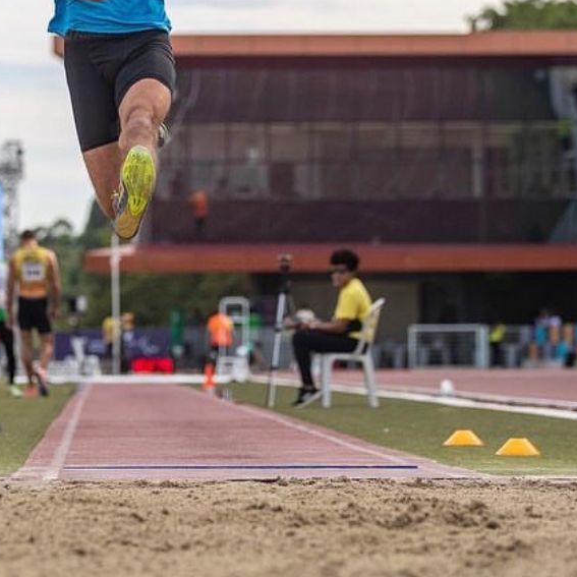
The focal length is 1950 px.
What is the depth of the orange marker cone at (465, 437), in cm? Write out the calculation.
Opposite edges: (442, 442), (483, 442)
Actual size ~ 23.2 cm
Size in the image = 483 - 442 = 41 px
Distance from the camera = focal length * actual size / size in the image = 1950 * 23.2 / 41 = 1103.4 cm
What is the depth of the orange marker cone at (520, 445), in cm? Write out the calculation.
Opposite edges: (496, 451), (539, 453)
Actual size ~ 21.9 cm
Size in the image = sqrt((539 - 496)**2 + (453 - 451)**2) = 43 px
Distance from the camera = focal length * actual size / size in the image = 1950 * 21.9 / 43 = 993.1 cm
